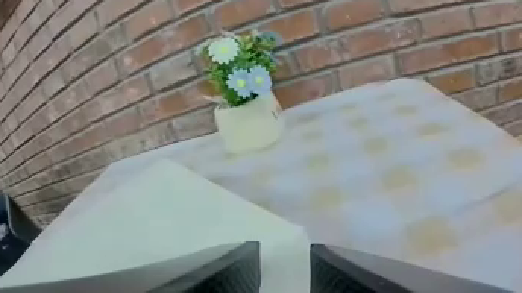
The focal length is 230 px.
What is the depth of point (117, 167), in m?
0.503
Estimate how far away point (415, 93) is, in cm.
35.2
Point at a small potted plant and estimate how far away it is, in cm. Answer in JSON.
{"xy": [242, 63], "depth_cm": 30.6}
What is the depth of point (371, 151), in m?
0.263
